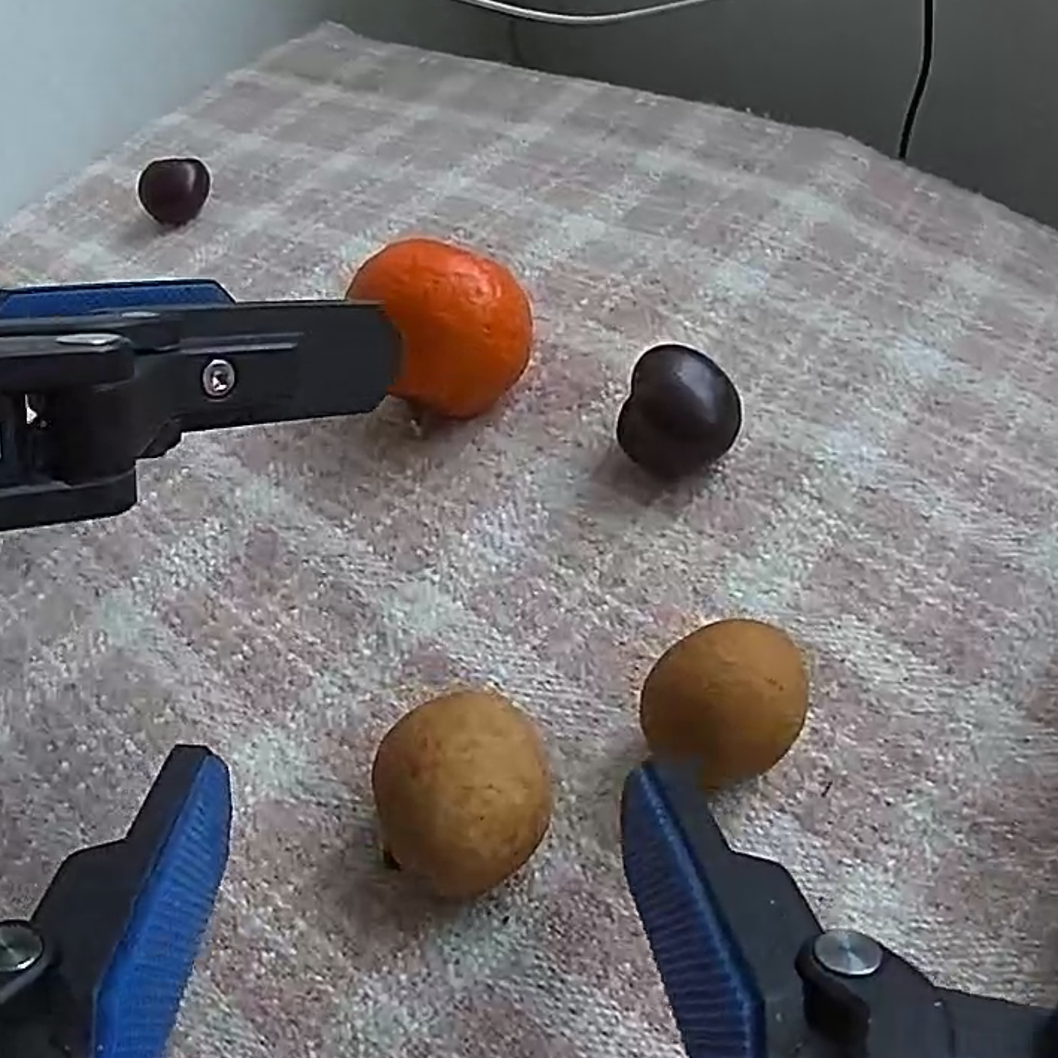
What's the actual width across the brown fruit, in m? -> 0.026
